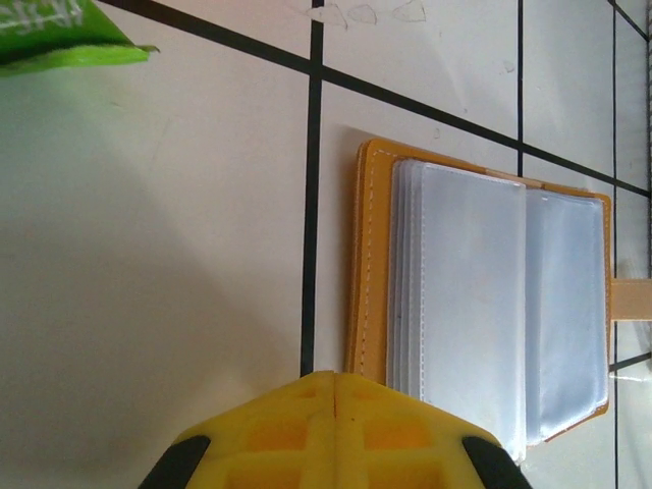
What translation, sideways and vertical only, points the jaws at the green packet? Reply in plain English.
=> Go 4.1 centimeters left and 7.4 centimeters up.
